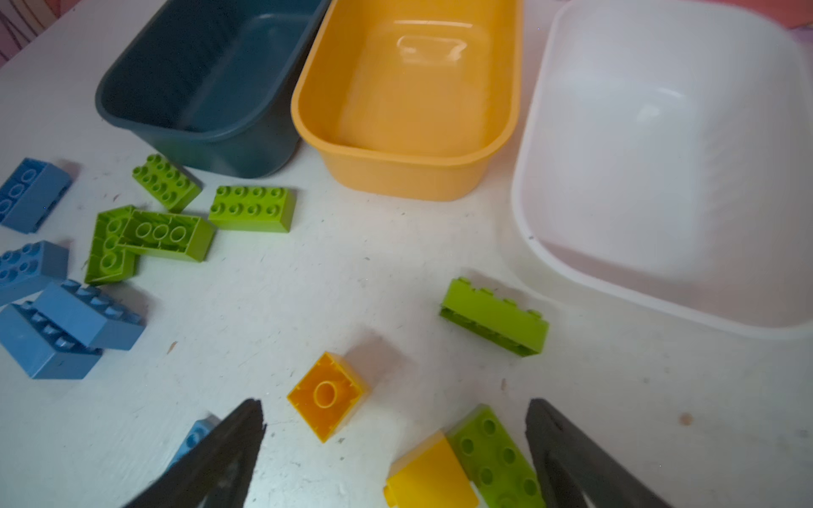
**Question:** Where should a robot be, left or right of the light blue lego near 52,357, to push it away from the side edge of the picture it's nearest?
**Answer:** Left.

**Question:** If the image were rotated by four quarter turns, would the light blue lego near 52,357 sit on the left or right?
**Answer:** Left.

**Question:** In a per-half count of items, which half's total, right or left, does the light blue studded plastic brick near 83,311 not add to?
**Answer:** Right.

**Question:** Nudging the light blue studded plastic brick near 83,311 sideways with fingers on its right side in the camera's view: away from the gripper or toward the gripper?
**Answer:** Away from the gripper.

